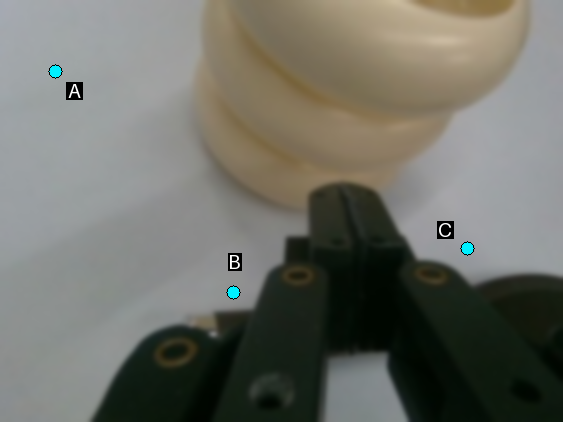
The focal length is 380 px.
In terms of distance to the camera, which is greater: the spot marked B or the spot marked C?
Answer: spot marked C
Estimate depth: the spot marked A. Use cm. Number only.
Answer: 16.9
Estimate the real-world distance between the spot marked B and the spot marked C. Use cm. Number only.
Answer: 12.2
